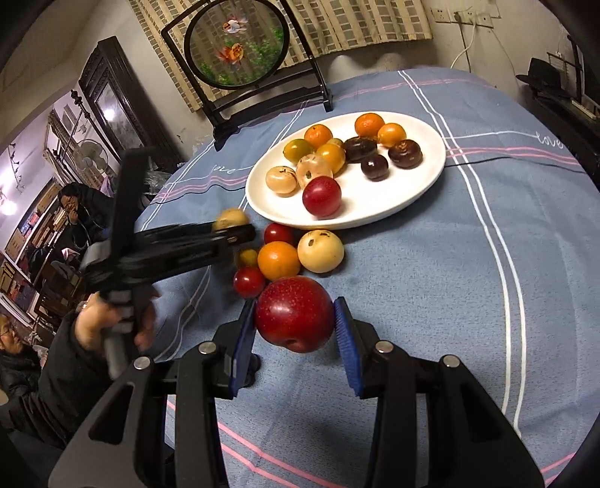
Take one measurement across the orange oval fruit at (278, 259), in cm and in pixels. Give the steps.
Physical size ≈ 3.7 cm
Edge pixels: (258, 265), (297, 255)
Size in pixels = √((297 − 258)² + (265 − 255)²) = 40 px
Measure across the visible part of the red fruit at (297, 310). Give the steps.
Physical size ≈ 3.8 cm
Edge pixels: (284, 347), (309, 278)
Size in pixels = √((309 − 284)² + (347 − 278)²) = 73 px
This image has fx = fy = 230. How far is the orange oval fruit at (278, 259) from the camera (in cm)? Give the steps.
Distance from the camera = focal length × physical size ÷ size in pixels = 230 × 3.7 ÷ 40 = 21.3 cm
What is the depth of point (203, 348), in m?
0.074
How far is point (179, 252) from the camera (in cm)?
15.1
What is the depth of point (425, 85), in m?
0.367
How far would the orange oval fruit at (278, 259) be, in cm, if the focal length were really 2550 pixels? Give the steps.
Distance from the camera = focal length × physical size ÷ size in pixels = 2550 × 3.7 ÷ 40 = 235.9 cm
